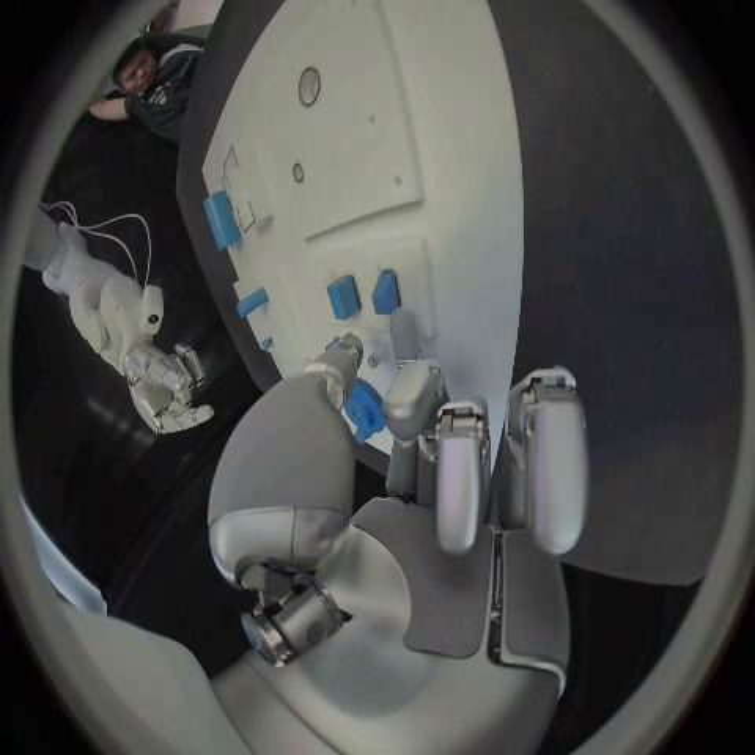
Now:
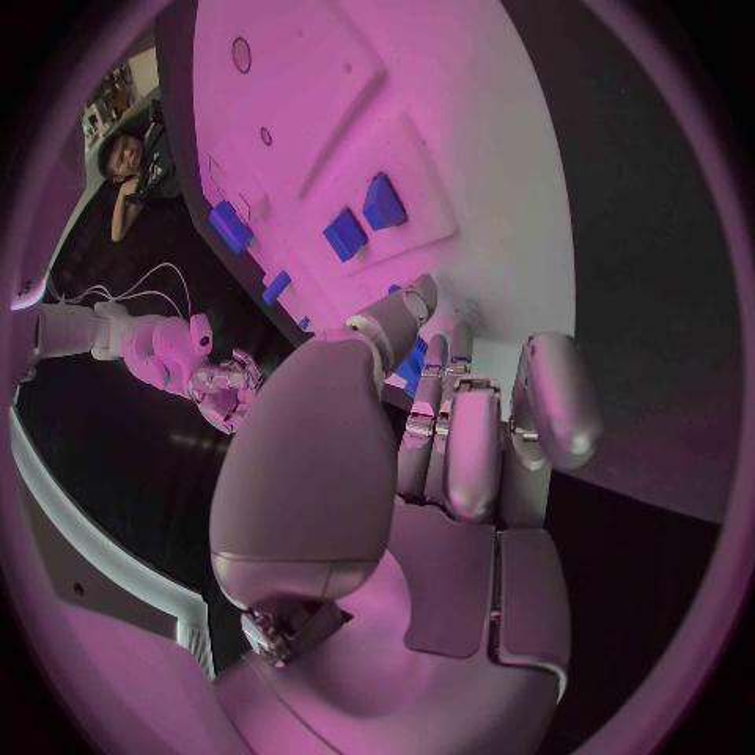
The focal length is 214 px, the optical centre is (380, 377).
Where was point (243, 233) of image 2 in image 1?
[231, 233]
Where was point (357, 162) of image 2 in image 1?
[375, 251]
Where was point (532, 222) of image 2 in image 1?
[489, 349]
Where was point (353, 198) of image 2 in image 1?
[359, 273]
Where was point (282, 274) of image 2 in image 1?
[260, 291]
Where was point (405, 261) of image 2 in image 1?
[384, 337]
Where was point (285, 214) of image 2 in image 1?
[284, 243]
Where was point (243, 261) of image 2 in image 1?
[219, 257]
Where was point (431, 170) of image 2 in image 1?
[430, 287]
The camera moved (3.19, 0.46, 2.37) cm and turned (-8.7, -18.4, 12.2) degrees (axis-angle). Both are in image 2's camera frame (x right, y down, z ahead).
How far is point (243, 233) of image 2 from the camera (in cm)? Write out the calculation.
Same point in image 1: (231, 233)
Lens distortion: too large to triangulate
Depth by eye ≈ 22.3 cm
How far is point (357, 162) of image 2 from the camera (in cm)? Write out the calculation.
Same point in image 1: (375, 251)
Lens distortion: too large to triangulate
Depth by eye ≈ 9.0 cm
